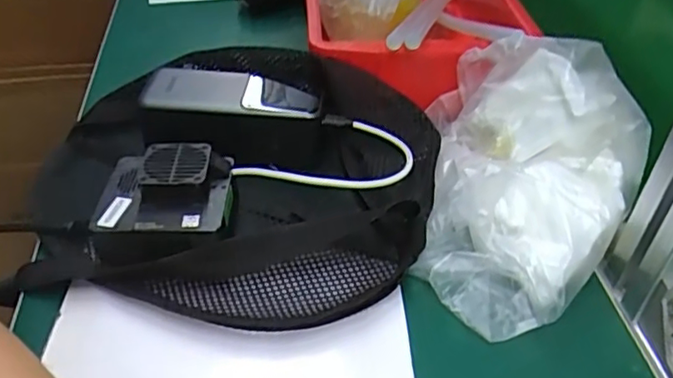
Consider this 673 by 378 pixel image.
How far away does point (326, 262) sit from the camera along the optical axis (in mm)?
380

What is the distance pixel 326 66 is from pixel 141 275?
20.5 centimetres

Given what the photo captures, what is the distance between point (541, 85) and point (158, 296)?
271 millimetres

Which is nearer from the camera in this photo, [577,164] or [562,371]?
[562,371]

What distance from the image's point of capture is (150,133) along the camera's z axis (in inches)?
17.90

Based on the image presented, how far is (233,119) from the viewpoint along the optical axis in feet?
1.401

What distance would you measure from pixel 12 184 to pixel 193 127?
568 mm

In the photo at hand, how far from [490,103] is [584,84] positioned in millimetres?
61

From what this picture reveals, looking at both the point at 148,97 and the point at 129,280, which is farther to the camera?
the point at 148,97

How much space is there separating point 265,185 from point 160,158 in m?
0.068

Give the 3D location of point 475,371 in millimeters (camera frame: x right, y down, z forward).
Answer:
(77, 101, 343)

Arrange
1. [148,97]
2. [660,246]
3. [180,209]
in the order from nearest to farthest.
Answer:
[660,246] < [180,209] < [148,97]

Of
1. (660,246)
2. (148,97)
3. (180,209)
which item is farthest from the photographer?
(148,97)

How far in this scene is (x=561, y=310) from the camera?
0.349m

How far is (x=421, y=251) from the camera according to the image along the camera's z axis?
38.0 cm

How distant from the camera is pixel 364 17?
1.696 ft

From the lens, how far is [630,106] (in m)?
0.403

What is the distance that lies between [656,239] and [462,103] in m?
0.171

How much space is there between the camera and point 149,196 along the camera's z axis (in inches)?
14.68

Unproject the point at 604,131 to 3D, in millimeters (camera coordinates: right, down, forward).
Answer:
(169, -36, 392)

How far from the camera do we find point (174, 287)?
368 millimetres

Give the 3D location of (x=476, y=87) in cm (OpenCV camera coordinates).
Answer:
(9.8, -7.0, 43.3)

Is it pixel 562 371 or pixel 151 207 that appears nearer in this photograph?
pixel 562 371
